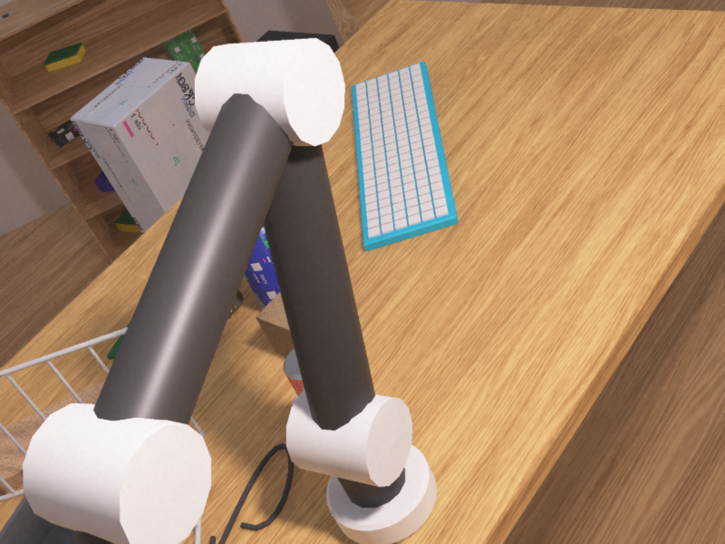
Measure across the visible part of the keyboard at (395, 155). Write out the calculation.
Actual size ≈ 13.1 cm
Edge pixels: (357, 163), (442, 146)
Size in the image = √((442 - 357)² + (163 - 146)²) = 87 px
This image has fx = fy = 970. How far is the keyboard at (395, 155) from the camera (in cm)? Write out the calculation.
Distance = focal length × actual size / size in the image = 970 × 13.1 / 87 = 146.1 cm
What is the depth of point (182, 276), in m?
0.68
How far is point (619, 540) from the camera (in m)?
1.81
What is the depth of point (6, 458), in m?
1.22
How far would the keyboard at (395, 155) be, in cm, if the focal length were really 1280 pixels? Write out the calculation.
Distance = focal length × actual size / size in the image = 1280 × 13.1 / 87 = 192.7 cm
